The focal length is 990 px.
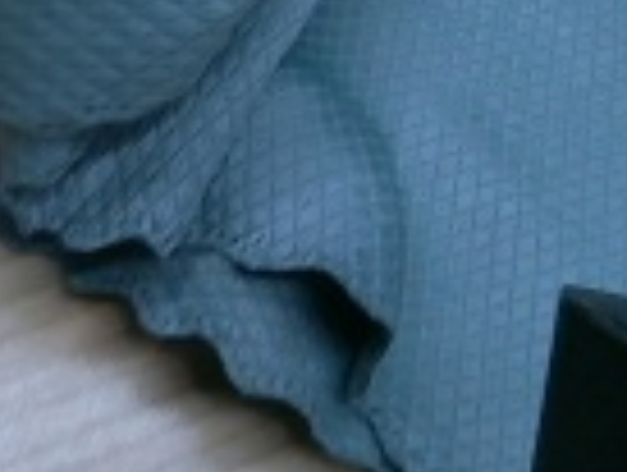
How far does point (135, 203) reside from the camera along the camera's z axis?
12.3 cm

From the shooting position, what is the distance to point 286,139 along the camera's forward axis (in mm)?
134

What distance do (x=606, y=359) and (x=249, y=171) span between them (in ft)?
0.182

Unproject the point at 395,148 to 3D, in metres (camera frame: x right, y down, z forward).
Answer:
(0.011, -0.013, 0.152)

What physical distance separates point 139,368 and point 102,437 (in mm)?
11

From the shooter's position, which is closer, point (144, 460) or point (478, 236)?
point (144, 460)

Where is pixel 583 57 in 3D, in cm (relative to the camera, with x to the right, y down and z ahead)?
(4.1, -2.8, 17.2)

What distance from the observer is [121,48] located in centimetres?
11.4

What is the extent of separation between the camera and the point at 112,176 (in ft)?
0.413

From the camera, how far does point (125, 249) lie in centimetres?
13.1

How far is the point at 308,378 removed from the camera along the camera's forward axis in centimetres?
12.7

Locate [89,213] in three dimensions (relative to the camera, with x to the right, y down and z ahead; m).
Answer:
(-0.029, -0.003, 0.125)

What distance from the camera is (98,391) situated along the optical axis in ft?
0.411

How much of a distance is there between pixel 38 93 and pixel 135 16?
14 millimetres

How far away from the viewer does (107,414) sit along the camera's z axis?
123 mm

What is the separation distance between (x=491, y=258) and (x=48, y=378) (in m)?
0.067

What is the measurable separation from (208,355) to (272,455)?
16mm

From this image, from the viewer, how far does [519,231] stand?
0.156m
